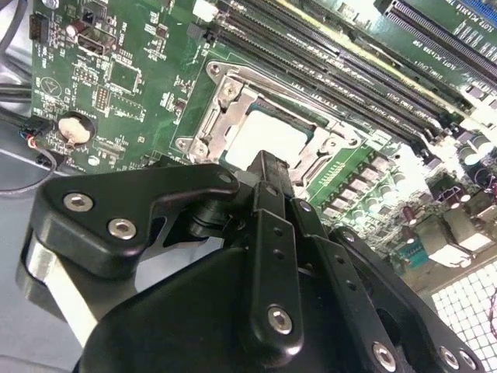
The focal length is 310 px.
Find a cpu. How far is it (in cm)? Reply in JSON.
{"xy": [263, 134], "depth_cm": 18.8}
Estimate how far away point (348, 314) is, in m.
0.072
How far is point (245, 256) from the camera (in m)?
0.086
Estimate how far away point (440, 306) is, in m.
0.223
